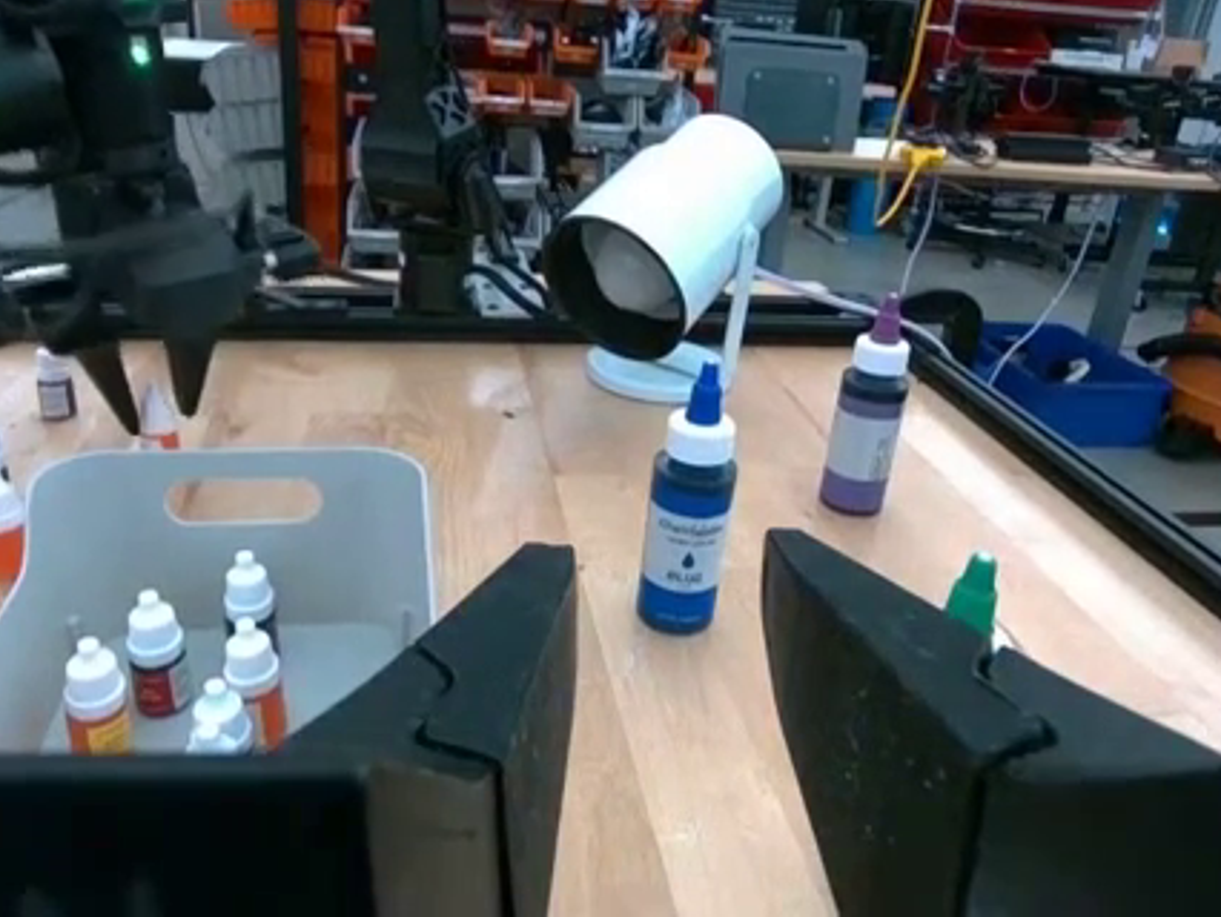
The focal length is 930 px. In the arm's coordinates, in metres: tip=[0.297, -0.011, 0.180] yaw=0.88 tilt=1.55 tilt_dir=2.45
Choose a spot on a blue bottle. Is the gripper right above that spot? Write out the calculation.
Blue bottle: at (695, 468)
Where the gripper would land: below the image
Gap right in the image ≈ 0.037 m
Gap up in the image ≈ 0.227 m
Image right, in the arm's axes = (cos(yaw), sin(yaw)) = (cos(0.88), sin(0.88)) = (0.637, 0.771)
Image up, in the arm's axes = (-sin(yaw), cos(yaw)) = (-0.771, 0.637)
Move = gap right * image right + gap up * image up = 0.037 * (0.637, 0.771) + 0.227 * (-0.771, 0.637) = (-0.151, 0.173) m
Target = tip + move = (0.297, -0.011) + (-0.151, 0.173) = (0.146, 0.162) m
Distance to move = sqrt((-0.151)^2 + 0.173^2) = 0.230 m
Lined up (within 0.02 m)? 0.230 >= 0.02, so no
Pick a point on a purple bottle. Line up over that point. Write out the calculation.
Purple bottle: at (872, 396)
Where the gripper would land: below the image
Gap right in the image ≈ 0.137 m
Gap up in the image ≈ 0.330 m
Image right, in the arm's axes = (cos(yaw), sin(yaw)) = (cos(0.88), sin(0.88)) = (0.637, 0.771)
Image up, in the arm's axes = (-sin(yaw), cos(yaw)) = (-0.771, 0.637)
Move = gap right * image right + gap up * image up = 0.137 * (0.637, 0.771) + 0.330 * (-0.771, 0.637) = (-0.167, 0.316) m
Target = tip + move = (0.297, -0.011) + (-0.167, 0.316) = (0.130, 0.305) m
Distance to move = sqrt((-0.167)^2 + 0.316^2) = 0.357 m
Lined up before the move (within 0.02 m)? 0.357 >= 0.02, so no
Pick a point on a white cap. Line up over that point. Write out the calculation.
White cap: at (96, 677)
Where the gripper would land: below the image
Gap right in the image ≈ -0.156 m
Gap up in the image ≈ 0.143 m
Image right, in the arm's axes = (cos(yaw), sin(yaw)) = (cos(0.88), sin(0.88)) = (0.637, 0.771)
Image up, in the arm's axes = (-sin(yaw), cos(yaw)) = (-0.771, 0.637)
Move = gap right * image right + gap up * image up = -0.156 * (0.637, 0.771) + 0.143 * (-0.771, 0.637) = (-0.210, -0.029) m
Target = tip + move = (0.297, -0.011) + (-0.210, -0.029) = (0.087, -0.040) m
Distance to move = sqrt((-0.210)^2 + (-0.029)^2) = 0.212 m
Lined up before the move (within 0.02 m)? 0.212 >= 0.02, so no
